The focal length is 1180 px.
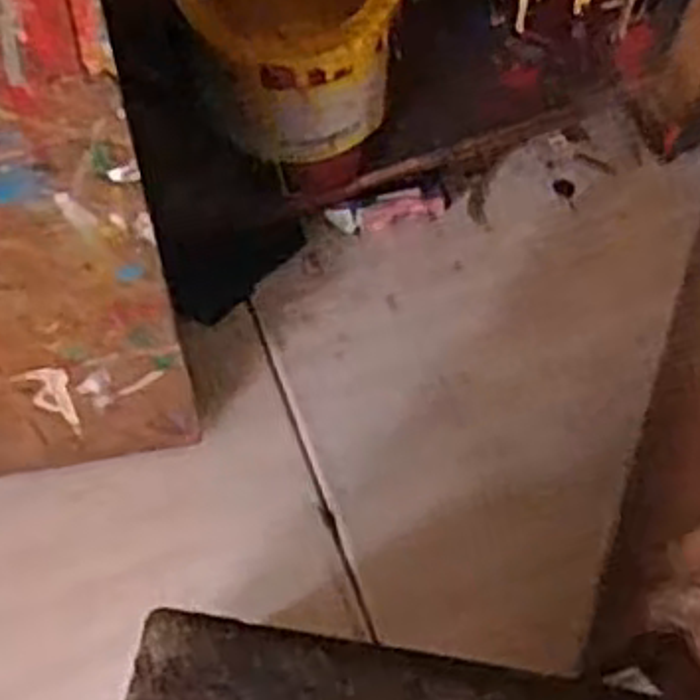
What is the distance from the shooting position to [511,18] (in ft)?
2.151

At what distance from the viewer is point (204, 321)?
0.652 m

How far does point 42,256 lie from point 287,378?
0.831 feet

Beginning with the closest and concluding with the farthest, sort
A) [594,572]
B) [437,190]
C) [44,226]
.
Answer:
1. [44,226]
2. [594,572]
3. [437,190]

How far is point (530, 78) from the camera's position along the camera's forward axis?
0.669 meters

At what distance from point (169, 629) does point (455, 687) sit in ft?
0.333

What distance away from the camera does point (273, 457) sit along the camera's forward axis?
0.633 meters

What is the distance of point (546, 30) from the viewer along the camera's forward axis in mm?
660

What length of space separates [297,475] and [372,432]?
4.7 centimetres

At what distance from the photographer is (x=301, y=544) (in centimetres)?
61.3

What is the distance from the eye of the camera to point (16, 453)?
1.952ft

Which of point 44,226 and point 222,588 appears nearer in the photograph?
point 44,226

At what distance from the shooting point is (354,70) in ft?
1.775

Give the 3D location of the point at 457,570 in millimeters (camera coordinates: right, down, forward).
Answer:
(55, 113, 610)

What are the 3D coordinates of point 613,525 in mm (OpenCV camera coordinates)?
(136, 90, 609)

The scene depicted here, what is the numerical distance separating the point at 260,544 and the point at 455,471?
109 mm

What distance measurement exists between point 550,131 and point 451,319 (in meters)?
0.134

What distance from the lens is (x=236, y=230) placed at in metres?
0.654

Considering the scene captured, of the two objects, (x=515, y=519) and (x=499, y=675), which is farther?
(x=515, y=519)

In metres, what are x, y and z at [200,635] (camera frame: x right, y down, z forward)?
(-0.052, 0.099, 0.418)

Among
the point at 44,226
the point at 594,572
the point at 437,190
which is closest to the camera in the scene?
the point at 44,226

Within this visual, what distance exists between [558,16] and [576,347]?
7.39 inches

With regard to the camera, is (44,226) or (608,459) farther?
(608,459)
